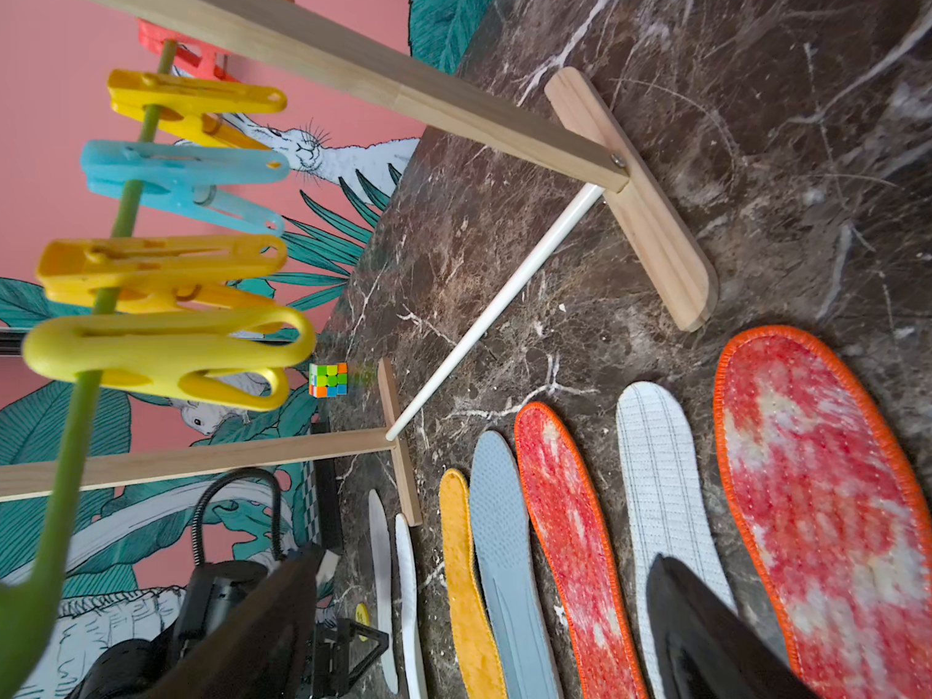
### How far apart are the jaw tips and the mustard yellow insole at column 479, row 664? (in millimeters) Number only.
389

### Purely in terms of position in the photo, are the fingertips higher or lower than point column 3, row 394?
lower

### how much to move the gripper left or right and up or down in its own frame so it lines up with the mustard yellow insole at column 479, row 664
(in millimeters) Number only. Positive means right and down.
[2, 353]

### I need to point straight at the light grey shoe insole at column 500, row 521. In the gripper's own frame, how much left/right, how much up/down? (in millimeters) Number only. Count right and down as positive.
[20, 221]

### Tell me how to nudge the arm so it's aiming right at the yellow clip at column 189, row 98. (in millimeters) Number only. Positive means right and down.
[-110, -95]

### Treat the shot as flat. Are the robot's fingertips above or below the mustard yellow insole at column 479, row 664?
above

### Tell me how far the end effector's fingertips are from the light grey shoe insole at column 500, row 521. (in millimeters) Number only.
305

